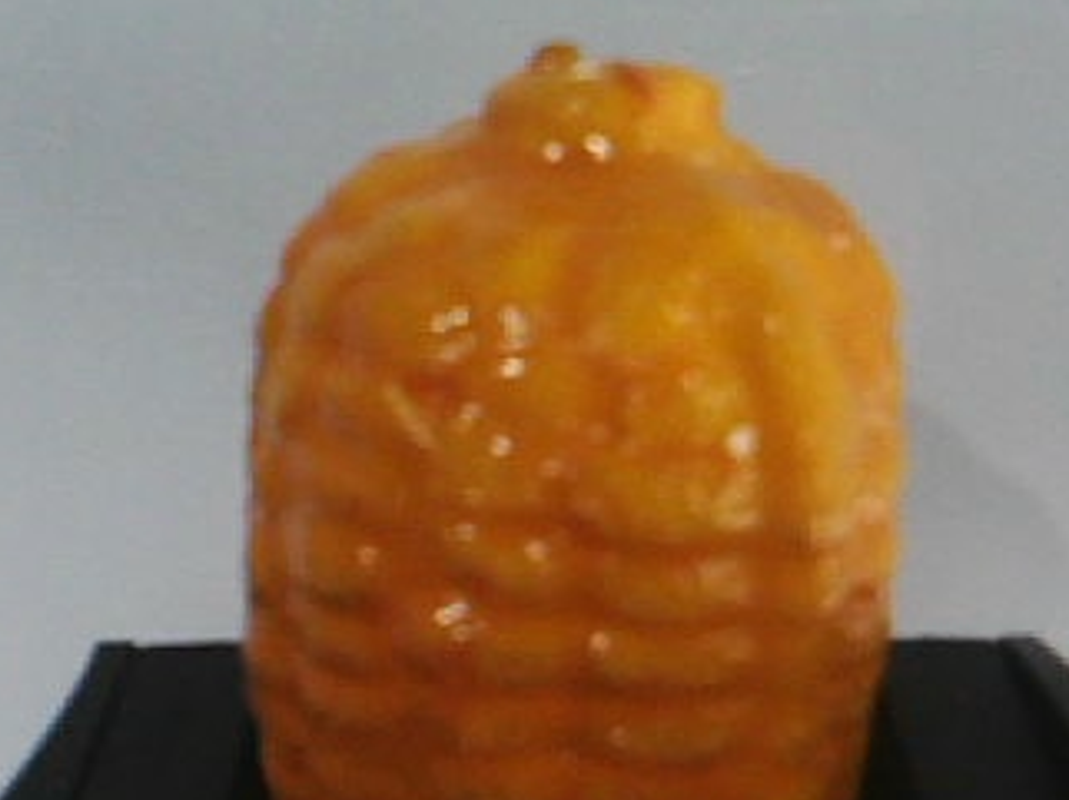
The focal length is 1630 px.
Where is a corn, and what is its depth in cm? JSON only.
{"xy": [575, 449], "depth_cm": 8.7}
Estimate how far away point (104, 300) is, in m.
0.183
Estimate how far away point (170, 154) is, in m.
0.178
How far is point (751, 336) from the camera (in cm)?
9.0
